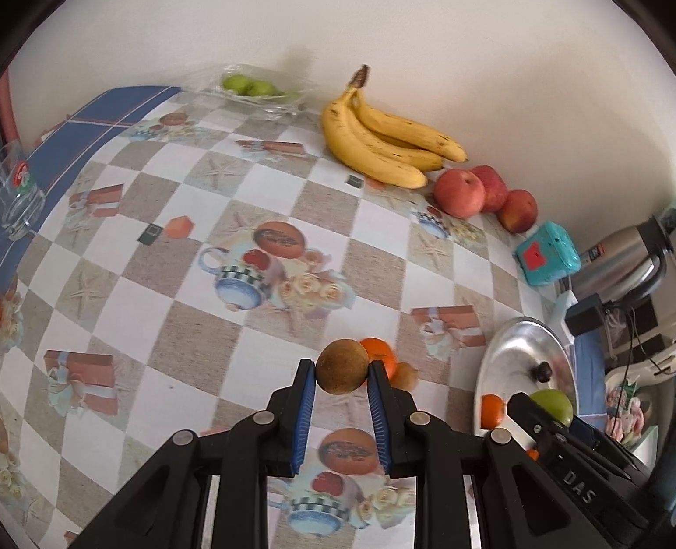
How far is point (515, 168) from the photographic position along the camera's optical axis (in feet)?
1.278

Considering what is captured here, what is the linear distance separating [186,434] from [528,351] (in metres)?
0.369

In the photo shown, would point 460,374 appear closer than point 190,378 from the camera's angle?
No

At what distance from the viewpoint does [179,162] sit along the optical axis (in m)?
0.262

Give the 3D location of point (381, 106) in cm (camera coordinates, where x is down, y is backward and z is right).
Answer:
(-27.5, -37.3, 6.9)

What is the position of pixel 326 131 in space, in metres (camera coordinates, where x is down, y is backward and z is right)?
(-0.187, -0.316, -0.014)

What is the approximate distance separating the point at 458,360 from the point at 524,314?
0.158 metres

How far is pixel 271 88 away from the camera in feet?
1.140

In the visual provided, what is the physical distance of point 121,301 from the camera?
179mm

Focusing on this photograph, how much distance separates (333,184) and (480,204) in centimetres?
20.0

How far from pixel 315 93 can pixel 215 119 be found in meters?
0.166

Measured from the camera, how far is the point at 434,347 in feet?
0.804

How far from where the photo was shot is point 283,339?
20.9 cm

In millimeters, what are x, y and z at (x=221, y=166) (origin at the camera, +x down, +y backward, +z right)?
(-128, -275, -135)

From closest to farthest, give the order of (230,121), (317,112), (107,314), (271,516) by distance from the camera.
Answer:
(271,516) → (107,314) → (230,121) → (317,112)

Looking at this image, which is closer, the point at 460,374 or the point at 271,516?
the point at 271,516

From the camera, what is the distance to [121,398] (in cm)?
14.3

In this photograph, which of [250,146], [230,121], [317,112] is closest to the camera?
[250,146]

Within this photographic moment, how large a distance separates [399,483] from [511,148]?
0.512 m

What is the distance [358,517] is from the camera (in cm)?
14.8

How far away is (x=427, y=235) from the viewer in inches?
12.31

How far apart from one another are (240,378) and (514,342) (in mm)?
304

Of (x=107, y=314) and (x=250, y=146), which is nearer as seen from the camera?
(x=107, y=314)
